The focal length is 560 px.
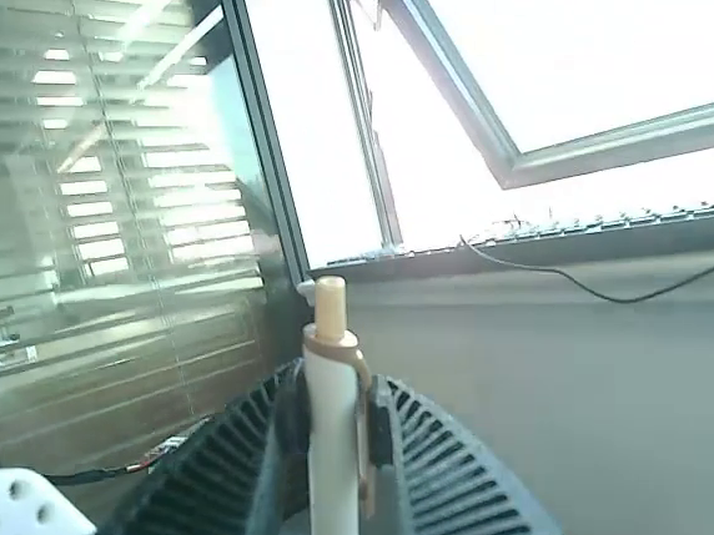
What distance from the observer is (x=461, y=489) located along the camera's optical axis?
89mm

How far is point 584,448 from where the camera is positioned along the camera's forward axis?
48.5cm

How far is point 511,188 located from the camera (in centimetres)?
89.4

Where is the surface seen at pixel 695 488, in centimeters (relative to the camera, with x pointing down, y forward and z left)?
(16.7, 41.9, -25.7)

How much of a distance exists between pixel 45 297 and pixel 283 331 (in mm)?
265

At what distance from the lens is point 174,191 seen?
654 mm

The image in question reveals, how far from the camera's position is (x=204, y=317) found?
0.665 metres

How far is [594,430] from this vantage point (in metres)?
0.473

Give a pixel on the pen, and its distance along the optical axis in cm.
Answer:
(331,437), 12.5 cm

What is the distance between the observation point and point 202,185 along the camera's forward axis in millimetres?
672

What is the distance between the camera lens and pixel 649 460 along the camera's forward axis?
442 mm

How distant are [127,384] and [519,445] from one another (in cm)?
41.6

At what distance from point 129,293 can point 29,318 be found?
0.096m

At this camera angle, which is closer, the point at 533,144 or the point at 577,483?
the point at 577,483

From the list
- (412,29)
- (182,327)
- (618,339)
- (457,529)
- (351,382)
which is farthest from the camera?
(412,29)

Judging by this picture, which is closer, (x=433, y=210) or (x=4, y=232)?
(x=4, y=232)

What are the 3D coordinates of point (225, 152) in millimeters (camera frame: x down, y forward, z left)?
(-139, 687, 159)

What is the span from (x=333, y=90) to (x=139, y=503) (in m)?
0.706
